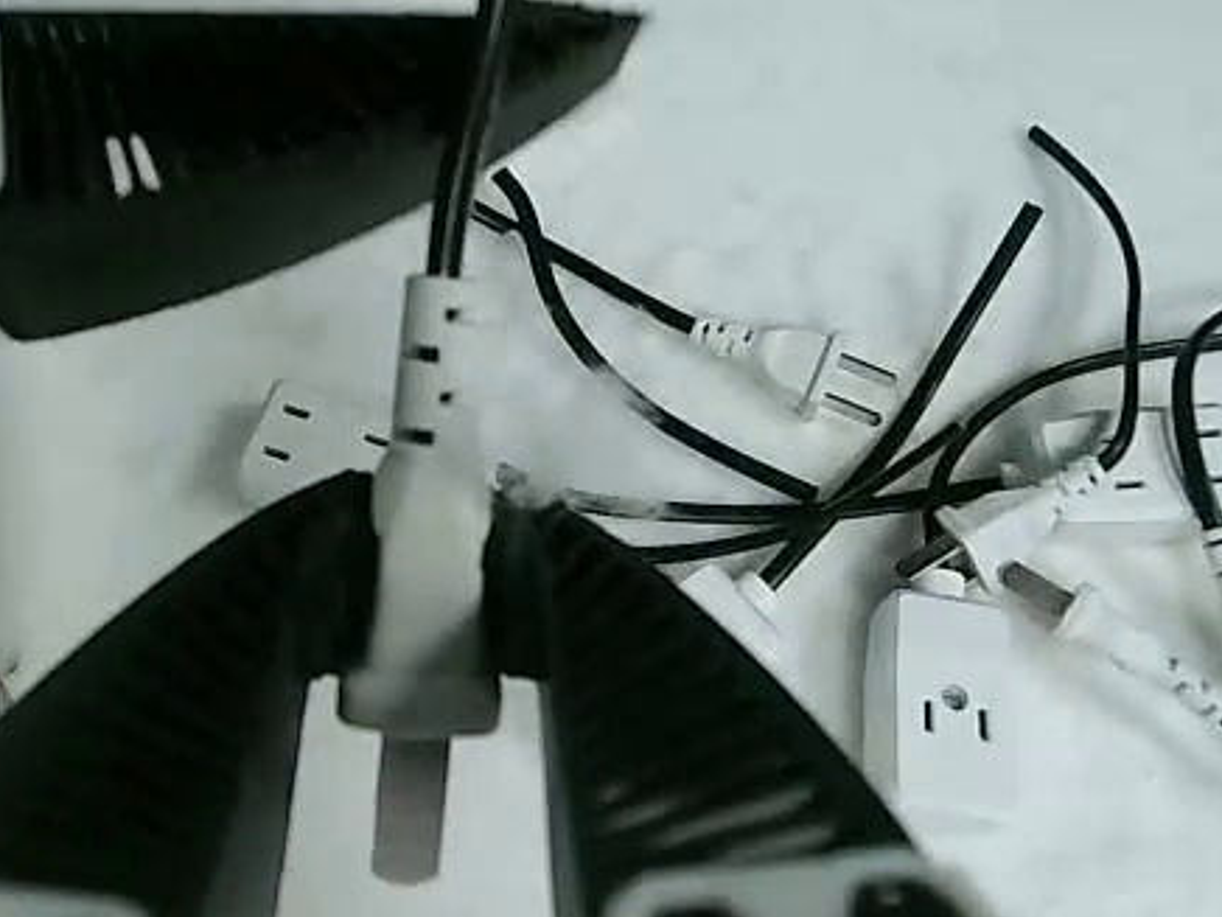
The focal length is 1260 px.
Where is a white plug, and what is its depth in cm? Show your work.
Position in the image: (940, 722)
Edge pixels: (864, 704), (1009, 696)
Size in the image = sqrt((1009 - 864)^2 + (704 - 696)^2) = 145 px
Actual size ≈ 3.1 cm
Distance from the camera = focal length * actual size / size in the image = 1260 * 3.1 / 145 = 26.9 cm
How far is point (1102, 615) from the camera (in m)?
0.28
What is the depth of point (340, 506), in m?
0.13
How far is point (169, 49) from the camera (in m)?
0.11
